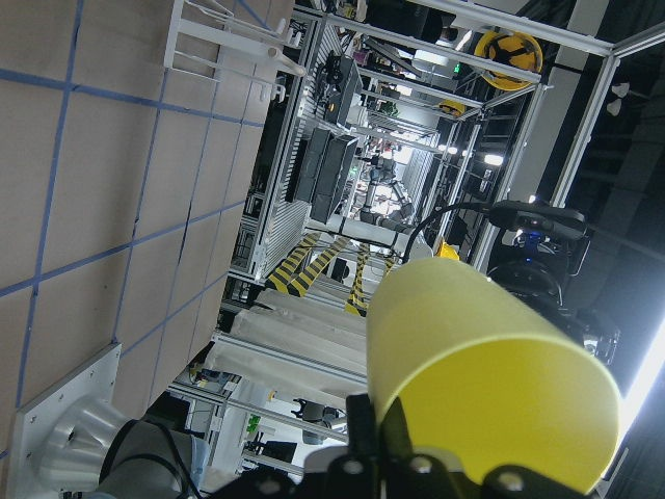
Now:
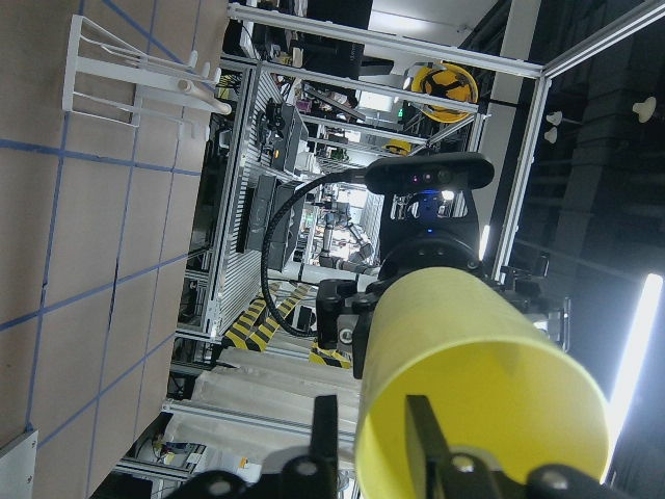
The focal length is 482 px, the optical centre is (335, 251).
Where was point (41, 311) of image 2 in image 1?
[131, 243]
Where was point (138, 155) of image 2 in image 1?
[216, 107]
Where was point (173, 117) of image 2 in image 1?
[247, 73]
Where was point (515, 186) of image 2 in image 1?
[569, 161]
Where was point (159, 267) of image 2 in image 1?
[222, 211]
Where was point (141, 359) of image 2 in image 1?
[200, 292]
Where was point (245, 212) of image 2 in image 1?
[297, 163]
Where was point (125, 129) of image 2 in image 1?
[208, 83]
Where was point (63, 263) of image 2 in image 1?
[151, 203]
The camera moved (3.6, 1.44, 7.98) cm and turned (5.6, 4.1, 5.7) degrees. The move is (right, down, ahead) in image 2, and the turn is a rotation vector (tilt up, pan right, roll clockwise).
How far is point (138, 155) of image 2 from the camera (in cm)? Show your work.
Same point in image 1: (216, 107)
Lens distortion: small
Corrected for the turn = (216, 107) rotated by (-5.6, -4.1, -5.7) degrees = (170, 169)
Parallax in x = 170 − 138 = 32 px
Pixels from centre = 170 − 335 = -165 px
Depth = (focal length × move right − pixels from centre × move ahead) / parallax = (482 × 3.6 − (-165) × 7.98) / 32 = (1735.2 − (-1316.7)) / 32 = 3051.9 / 32 = 95.4 cm
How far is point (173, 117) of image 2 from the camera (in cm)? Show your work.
Same point in image 1: (247, 73)
Lens distortion: small
Corrected for the turn = (247, 73) rotated by (-5.6, -4.1, -5.7) degrees = (199, 133)
Parallax in x = 199 − 173 = 26 px
Pixels from centre = 199 − 335 = -136 px
Depth = (focal length × move right − pixels from centre × move ahead) / parallax = (482 × 3.6 − (-136) × 7.98) / 26 = (1735.2 − (-1085.28)) / 26 = 2820.48 / 26 = 108.5 cm
